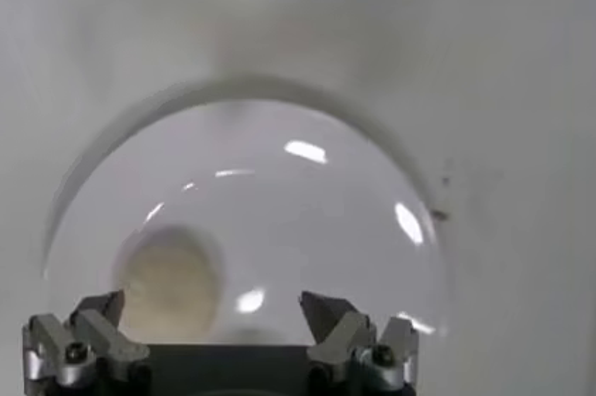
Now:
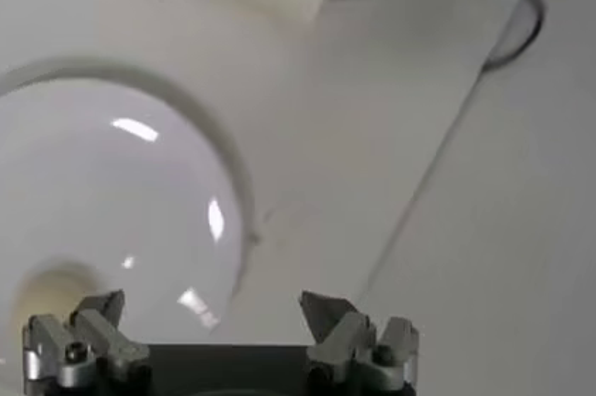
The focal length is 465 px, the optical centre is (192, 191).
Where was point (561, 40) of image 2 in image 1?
out of view
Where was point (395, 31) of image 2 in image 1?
out of view
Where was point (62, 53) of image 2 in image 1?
[146, 88]
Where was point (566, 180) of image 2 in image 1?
out of view
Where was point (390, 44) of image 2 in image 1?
out of view
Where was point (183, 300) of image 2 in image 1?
hidden
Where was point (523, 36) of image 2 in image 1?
out of view
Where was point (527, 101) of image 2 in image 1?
out of view
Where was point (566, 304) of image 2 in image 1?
out of view
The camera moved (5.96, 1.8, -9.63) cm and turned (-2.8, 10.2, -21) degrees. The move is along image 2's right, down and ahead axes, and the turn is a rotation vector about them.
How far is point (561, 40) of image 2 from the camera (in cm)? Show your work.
Match in image 1: out of view, so can't triangulate
Depth: about 53.4 cm
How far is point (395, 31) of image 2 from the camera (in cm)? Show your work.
Match in image 1: out of view, so can't triangulate
Depth: about 49.1 cm
